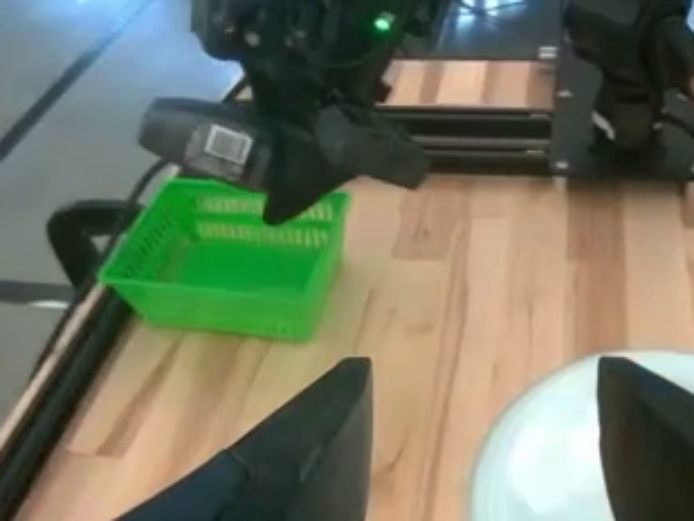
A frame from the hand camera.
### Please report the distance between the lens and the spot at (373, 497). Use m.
The depth is 0.422 m.

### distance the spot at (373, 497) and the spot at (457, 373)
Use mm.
I get 99 mm.

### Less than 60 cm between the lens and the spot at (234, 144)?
Yes

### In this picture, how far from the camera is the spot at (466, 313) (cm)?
Roughly 50.9 cm.

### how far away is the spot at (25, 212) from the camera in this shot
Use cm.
Depth: 219.1 cm.

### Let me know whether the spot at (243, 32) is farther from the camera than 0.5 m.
No

